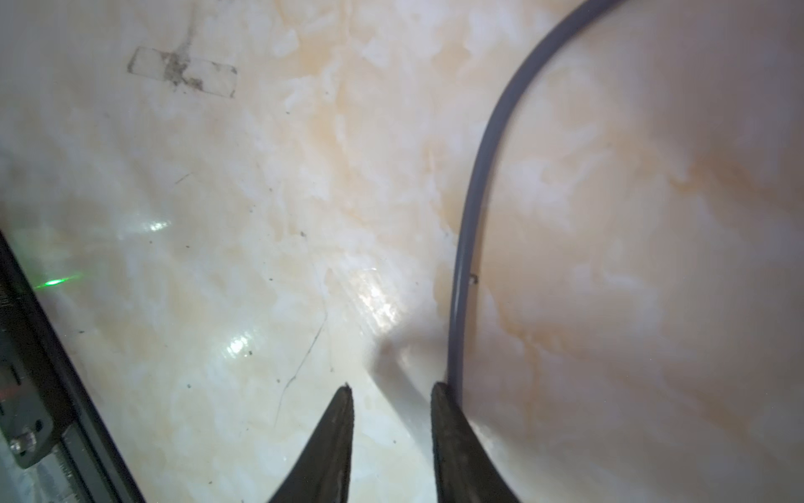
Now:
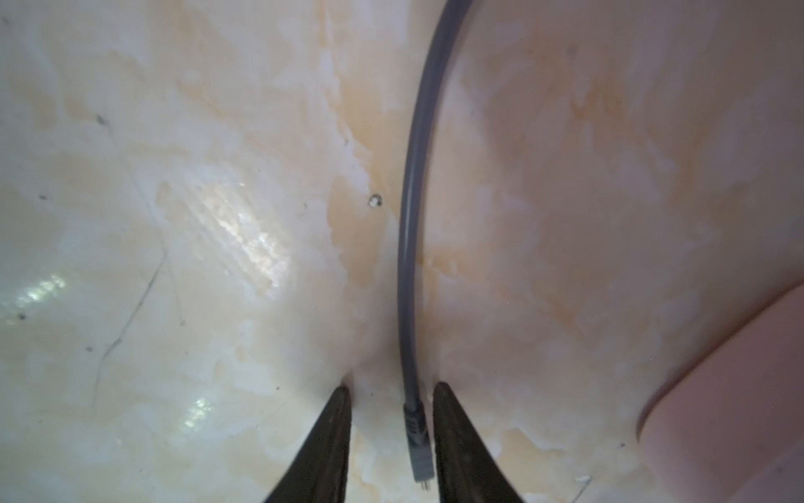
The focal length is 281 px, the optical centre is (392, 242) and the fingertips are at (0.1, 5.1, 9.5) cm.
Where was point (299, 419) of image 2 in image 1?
[411, 478]
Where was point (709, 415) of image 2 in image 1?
out of view
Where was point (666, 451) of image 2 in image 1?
out of view
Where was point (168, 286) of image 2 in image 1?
[326, 340]
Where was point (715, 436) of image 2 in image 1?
out of view
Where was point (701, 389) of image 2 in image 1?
out of view
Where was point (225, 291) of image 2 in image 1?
[360, 347]
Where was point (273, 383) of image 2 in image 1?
[391, 435]
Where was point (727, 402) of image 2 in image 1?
out of view
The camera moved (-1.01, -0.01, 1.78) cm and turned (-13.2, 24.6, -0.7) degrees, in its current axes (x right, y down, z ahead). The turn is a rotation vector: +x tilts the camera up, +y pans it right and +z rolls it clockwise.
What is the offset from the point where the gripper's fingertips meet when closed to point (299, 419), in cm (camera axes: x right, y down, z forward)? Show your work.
In image 1: (411, 478)
Lens distortion: small, but non-square pixels can throw off triangulation
Depth by eye ~ 9.6 cm
Right of the camera ~ -3.1 cm
Down from the camera ~ 5.6 cm
From the fingertips = (right, down, depth) - fingertips = (-3.1, 5.6, 9.6) - (0.1, 5.1, 9.5) = (-3.2, 0.5, 0.1) cm
If I closed now, would that point be between the fingertips? maybe
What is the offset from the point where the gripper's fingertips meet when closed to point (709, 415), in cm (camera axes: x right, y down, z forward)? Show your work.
In image 1: out of view, so can't triangulate
Depth by eye ~ 9.4 cm
Right of the camera ~ 10.6 cm
Down from the camera ~ 5.4 cm
From the fingertips = (right, down, depth) - fingertips = (10.6, 5.4, 9.4) - (0.1, 5.1, 9.5) = (10.5, 0.3, -0.1) cm
If I closed now, would that point be between the fingertips? no
